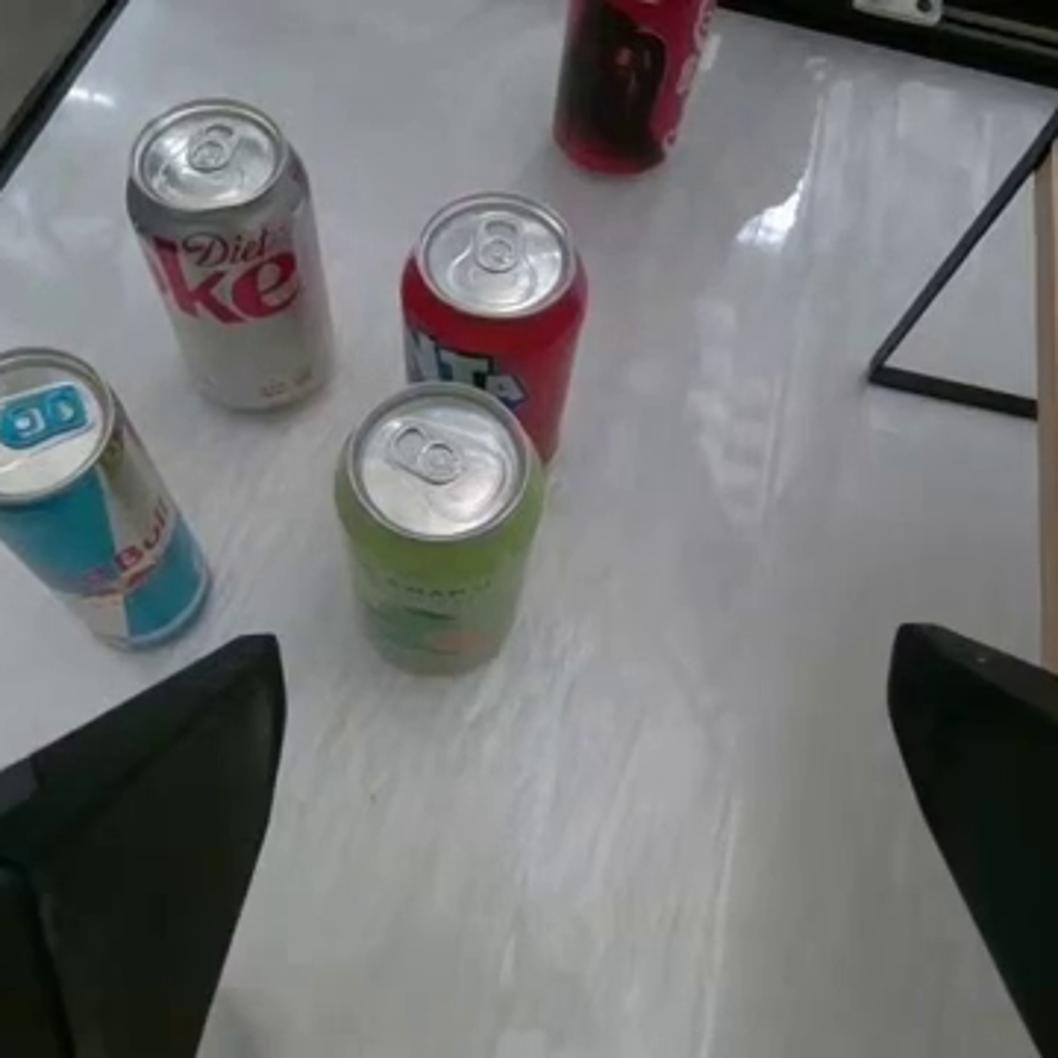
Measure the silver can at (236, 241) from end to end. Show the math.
Real size ≈ 12.4 cm
Edges: (183, 108), (298, 397)
Apparent size = √((298 − 183)² + (397 − 108)²) = 311 px
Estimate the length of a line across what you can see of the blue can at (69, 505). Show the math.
Real size ≈ 5.2 cm
Edges: (19, 556), (137, 438)
Apparent size = √((137 − 19)² + (556 − 438)²) = 167 px
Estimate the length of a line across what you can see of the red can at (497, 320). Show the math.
Real size ≈ 6.0 cm
Edges: (404, 301), (577, 337)
Apparent size = √((577 − 404)² + (337 − 301)²) = 177 px
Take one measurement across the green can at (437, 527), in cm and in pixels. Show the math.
Real size ≈ 5.9 cm
Edges: (345, 527), (536, 527)
Apparent size = 536 − 345 = 191 px
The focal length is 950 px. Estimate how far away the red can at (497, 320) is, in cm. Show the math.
Depth = focal length × real size ÷ apparent size = 950 × 6.0 ÷ 177 = 32.2 cm
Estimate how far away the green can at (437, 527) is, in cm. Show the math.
Depth = focal length × real size ÷ apparent size = 950 × 5.9 ÷ 191 = 29.3 cm
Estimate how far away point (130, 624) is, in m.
0.350
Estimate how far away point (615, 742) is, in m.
0.382
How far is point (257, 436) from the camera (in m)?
0.428
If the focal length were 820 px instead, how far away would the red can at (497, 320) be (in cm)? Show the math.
Depth = focal length × real size ÷ apparent size = 820 × 6.0 ÷ 177 = 27.8 cm
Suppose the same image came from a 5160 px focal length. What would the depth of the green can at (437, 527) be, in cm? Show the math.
Depth = focal length × real size ÷ apparent size = 5160 × 5.9 ÷ 191 = 159.4 cm
